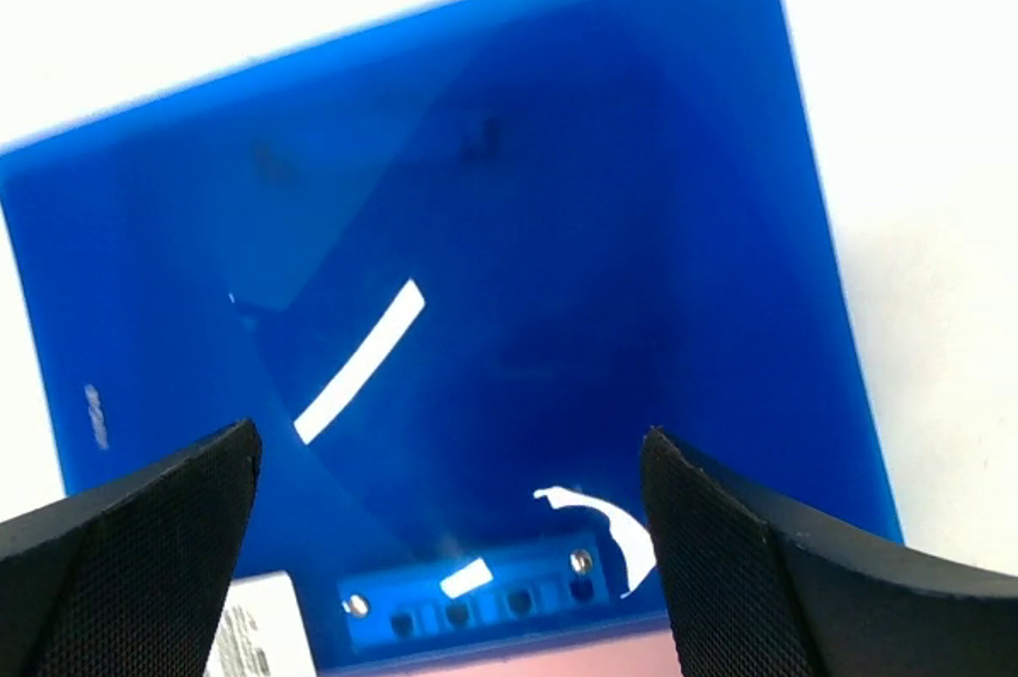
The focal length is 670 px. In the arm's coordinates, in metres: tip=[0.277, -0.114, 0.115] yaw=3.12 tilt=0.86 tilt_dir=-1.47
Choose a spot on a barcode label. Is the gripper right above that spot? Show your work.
Barcode label: pixel (259, 654)
Spot straight below the gripper: (493, 396)
Error right in the image ≈ -0.091 m
Error up in the image ≈ -0.103 m
Image right, in the arm's axes = (cos(yaw), sin(yaw)) = (cos(3.12), sin(3.12)) = (-1.000, 0.022)
Image up, in the arm's axes = (-sin(yaw), cos(yaw)) = (-0.022, -1.000)
Move = error right × image right + error up × image up = -0.091 × (-1.000, 0.022) + (-0.103) × (-0.022, -1.000) = (0.093, 0.101) m
New position = tip + move = (0.277, -0.114) + (0.093, 0.101) = (0.370, -0.013) m
Length of the move = √(0.093² + 0.101²) = 0.137 m
Lined up (within 0.02 m)? 0.137 ≥ 0.02, so no
